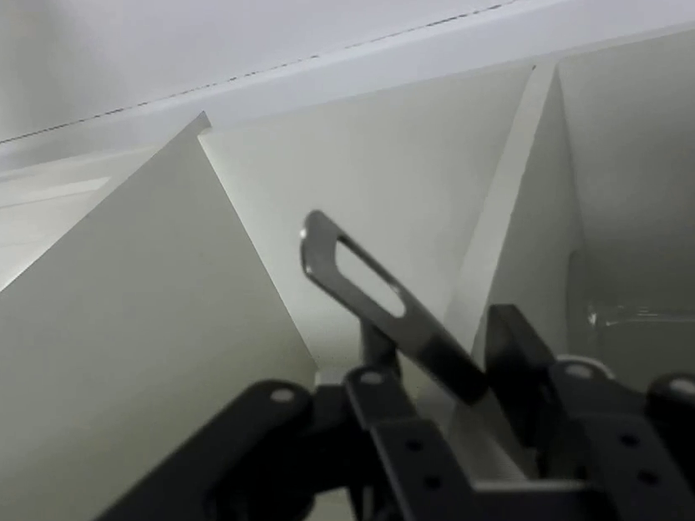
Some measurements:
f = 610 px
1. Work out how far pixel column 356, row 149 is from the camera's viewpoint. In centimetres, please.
41.0cm.
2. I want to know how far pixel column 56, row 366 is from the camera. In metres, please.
0.336m.
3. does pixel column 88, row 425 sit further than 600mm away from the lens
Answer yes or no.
No.
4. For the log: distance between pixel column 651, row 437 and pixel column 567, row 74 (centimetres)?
28.2cm.
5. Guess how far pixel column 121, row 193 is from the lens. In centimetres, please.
38.2cm.
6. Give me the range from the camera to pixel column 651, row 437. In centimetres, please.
10.0cm.
